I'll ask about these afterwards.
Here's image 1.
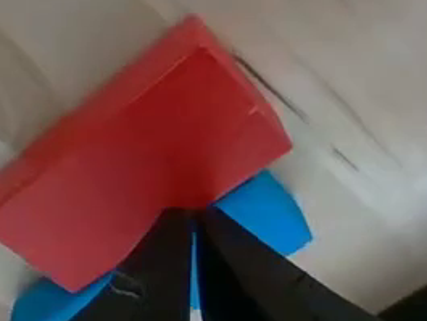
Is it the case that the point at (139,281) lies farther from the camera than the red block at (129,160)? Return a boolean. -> false
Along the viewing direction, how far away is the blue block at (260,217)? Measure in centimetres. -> 11.6cm
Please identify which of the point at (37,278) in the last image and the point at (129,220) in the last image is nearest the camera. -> the point at (129,220) in the last image
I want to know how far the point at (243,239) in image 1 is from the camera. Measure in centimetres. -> 9.0cm
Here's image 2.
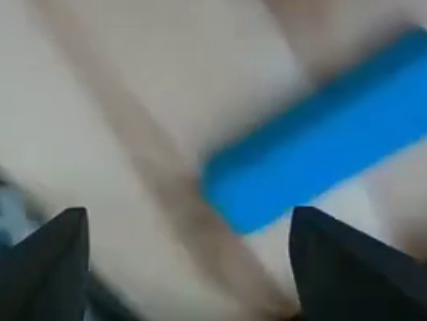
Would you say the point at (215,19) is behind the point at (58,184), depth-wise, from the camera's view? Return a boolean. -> false
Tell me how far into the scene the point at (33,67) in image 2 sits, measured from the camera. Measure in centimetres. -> 14.5cm
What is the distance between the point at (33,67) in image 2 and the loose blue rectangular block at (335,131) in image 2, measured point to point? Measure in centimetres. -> 8.7cm
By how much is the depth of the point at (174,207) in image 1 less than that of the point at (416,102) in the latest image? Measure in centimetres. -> 3.8cm
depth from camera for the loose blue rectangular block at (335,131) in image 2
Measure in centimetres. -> 14.8cm
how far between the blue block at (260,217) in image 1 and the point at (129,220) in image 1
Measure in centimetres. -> 2.9cm
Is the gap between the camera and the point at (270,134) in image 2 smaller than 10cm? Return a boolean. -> false
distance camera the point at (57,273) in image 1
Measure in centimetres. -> 11.3cm
